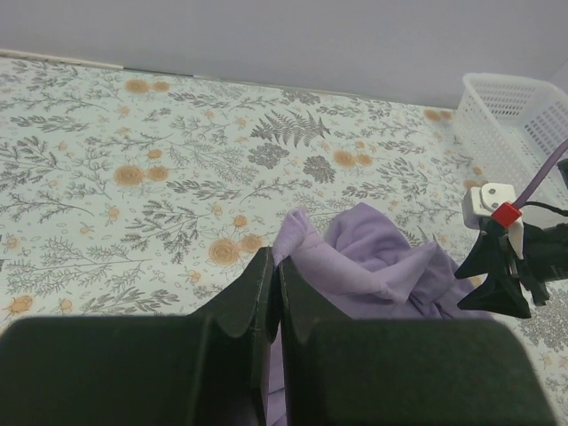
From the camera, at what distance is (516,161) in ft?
1.890

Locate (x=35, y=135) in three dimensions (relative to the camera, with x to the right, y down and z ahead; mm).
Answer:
(-353, -118, 504)

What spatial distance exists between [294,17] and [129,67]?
0.321 m

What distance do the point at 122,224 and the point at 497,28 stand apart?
77.9 centimetres

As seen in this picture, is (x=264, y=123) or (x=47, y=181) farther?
(x=264, y=123)

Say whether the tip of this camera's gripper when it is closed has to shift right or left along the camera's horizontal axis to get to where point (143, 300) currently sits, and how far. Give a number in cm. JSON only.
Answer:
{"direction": "left", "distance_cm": 15.7}

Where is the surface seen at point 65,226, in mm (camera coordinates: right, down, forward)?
(-269, 13, 437)

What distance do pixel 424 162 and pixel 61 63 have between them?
2.249 ft

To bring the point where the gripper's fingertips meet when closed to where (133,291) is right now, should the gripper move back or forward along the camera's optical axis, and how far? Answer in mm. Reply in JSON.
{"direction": "forward", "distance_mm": 263}

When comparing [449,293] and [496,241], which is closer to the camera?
[496,241]

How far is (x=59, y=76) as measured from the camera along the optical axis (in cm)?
58.0

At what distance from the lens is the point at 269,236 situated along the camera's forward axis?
49.8cm

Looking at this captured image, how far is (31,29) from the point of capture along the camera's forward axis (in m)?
0.578

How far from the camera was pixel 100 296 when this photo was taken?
400mm

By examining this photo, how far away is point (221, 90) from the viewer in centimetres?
65.3

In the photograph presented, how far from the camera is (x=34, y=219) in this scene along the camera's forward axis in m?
0.434

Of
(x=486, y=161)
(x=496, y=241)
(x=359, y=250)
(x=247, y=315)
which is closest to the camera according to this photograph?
(x=247, y=315)

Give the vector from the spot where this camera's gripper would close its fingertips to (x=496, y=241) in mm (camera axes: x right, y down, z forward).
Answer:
(240, 10, 225)

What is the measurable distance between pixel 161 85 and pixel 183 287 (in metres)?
0.387

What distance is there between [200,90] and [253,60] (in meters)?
0.125

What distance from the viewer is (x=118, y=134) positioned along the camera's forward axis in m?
0.540

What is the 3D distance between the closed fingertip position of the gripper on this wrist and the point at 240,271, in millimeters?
317

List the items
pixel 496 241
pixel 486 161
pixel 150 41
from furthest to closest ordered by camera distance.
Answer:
pixel 486 161, pixel 150 41, pixel 496 241

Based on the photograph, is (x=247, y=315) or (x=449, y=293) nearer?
(x=247, y=315)

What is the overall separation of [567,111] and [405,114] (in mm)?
335

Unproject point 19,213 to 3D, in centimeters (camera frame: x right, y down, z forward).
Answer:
(-32.5, -0.4, 43.3)

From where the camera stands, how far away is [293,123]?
644 millimetres
